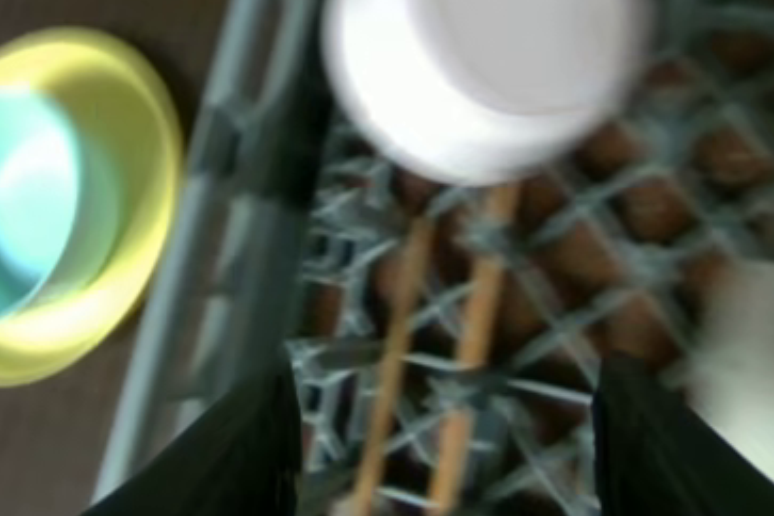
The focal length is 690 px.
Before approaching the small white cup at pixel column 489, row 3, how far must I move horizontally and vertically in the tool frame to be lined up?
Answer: right 0.7 in, then up 0.9 in
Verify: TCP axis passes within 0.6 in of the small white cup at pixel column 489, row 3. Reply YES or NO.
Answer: NO
